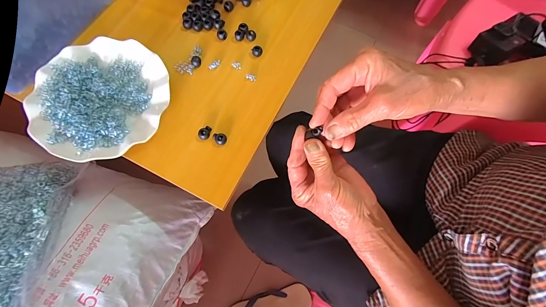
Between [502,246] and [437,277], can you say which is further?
[437,277]

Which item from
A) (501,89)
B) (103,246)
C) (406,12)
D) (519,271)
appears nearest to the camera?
(519,271)

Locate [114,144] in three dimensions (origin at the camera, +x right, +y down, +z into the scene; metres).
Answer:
(-0.203, -0.011, 0.338)

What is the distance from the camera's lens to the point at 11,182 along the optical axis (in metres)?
0.37

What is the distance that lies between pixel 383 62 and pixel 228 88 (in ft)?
0.72

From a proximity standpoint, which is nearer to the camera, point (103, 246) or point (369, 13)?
point (103, 246)

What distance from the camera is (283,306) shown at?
72.9cm

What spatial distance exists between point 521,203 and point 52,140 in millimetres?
543

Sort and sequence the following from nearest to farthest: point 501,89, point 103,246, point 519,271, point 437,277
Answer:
point 519,271 < point 501,89 < point 437,277 < point 103,246

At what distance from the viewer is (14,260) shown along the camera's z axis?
1.106 ft

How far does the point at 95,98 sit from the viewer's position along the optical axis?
0.36m

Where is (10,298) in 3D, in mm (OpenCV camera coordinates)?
(-325, 180, 323)

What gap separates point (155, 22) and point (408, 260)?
1.625 ft

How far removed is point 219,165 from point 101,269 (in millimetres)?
232

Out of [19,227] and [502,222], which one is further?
[19,227]

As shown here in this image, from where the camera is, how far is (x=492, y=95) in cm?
28.0

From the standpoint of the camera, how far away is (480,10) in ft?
2.30

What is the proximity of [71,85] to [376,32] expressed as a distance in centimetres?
104.8

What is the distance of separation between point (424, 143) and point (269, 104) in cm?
25.0

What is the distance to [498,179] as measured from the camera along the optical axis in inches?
12.42

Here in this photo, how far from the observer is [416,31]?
103.6 centimetres

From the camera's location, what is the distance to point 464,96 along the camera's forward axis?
272mm

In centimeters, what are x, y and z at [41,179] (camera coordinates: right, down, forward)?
(-33.9, 3.8, 38.5)
